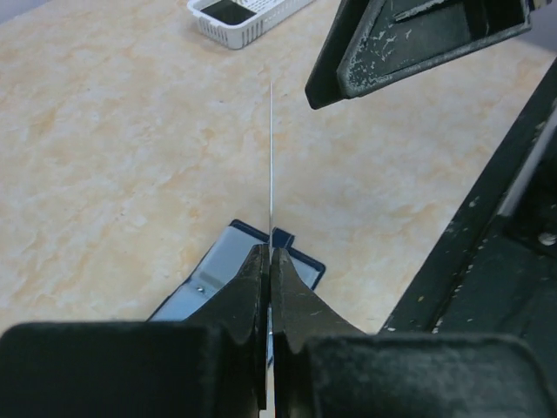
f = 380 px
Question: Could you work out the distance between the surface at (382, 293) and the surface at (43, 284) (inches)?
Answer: 12.2 in

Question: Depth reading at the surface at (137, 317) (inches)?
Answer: 12.7 in

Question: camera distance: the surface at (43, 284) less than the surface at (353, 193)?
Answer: yes

